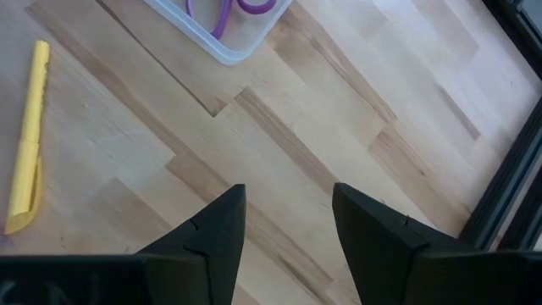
the yellow marker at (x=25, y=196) offset from the fingertips along pointing direction (inches) ... 2.9
the yellow marker left-right relation to gripper ... left
